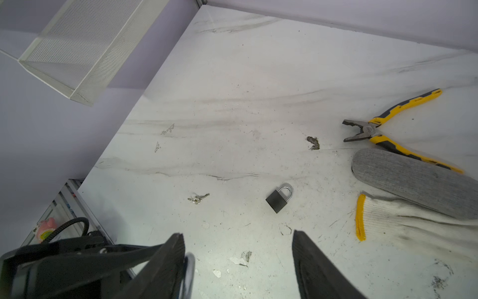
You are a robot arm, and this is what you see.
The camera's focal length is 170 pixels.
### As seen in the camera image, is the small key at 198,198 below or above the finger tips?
above

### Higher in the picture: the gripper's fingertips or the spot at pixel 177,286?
the gripper's fingertips

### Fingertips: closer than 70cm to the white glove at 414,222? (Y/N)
Y

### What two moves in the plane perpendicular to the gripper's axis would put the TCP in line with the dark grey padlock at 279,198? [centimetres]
8.6cm to the right and 14.6cm down

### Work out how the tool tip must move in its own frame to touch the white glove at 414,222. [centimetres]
27.3cm to the right, 12.6cm down and 11.3cm forward

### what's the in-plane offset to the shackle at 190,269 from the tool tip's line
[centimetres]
9.2cm to the left and 28.1cm down

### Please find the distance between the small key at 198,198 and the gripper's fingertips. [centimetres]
30.8cm

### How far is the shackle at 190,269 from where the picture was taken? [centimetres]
34.3cm

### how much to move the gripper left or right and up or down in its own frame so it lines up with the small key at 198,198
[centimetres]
8.2cm to the left and 18.9cm down

